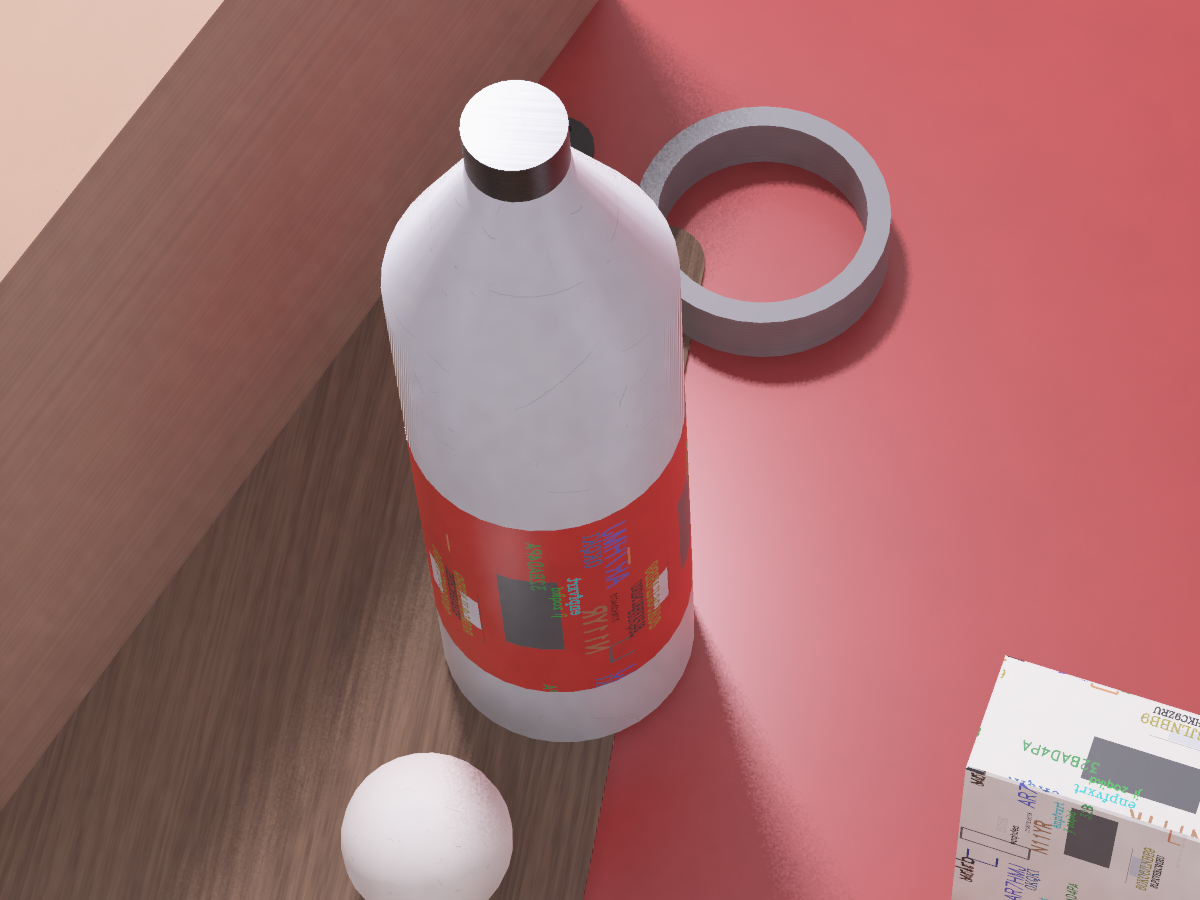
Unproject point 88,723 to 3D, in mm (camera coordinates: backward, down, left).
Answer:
(-1288, 94, 176)

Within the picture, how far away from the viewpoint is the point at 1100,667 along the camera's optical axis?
1.28 m

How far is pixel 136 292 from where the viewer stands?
1180mm

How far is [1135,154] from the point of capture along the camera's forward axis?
1.39 m

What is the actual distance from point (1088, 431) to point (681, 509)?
203 mm

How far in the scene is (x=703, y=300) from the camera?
1.33m

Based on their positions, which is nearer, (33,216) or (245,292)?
(33,216)

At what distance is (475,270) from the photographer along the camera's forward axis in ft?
3.46

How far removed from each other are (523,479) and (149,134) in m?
0.16

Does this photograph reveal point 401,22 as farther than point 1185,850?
Yes

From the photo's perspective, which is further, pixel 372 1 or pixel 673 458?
pixel 372 1

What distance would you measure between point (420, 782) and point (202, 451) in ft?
0.50

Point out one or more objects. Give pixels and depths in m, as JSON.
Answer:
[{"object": "bottle", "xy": [546, 423], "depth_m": 1.084}]

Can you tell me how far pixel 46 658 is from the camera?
49.16 inches

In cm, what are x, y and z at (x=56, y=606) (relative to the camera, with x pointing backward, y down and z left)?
(-123.6, 5.2, 18.0)

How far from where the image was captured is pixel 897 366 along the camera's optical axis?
134.7 centimetres

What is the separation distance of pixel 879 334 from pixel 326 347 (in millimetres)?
200

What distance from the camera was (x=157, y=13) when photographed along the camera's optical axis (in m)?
1.14
